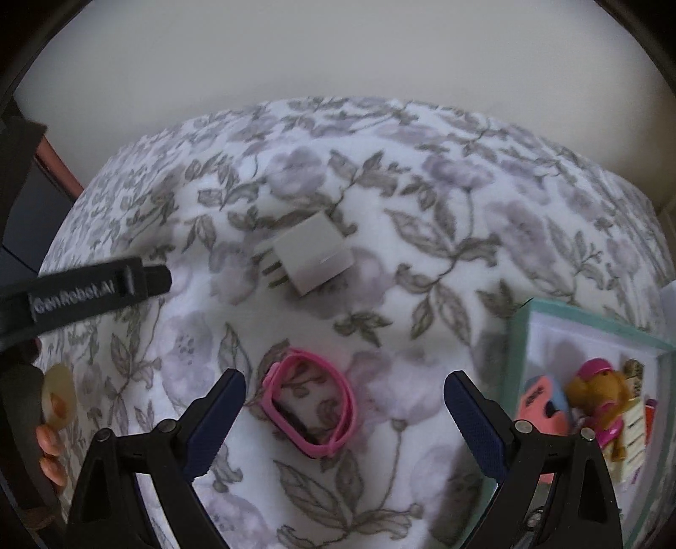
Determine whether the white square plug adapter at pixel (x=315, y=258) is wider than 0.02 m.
Yes.
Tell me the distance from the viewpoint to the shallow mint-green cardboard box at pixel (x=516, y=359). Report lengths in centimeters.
12.1
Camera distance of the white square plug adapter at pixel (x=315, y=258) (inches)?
6.2
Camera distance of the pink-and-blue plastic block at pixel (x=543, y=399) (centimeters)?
10.7
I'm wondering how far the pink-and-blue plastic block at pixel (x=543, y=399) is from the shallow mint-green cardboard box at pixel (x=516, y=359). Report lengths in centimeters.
3.1
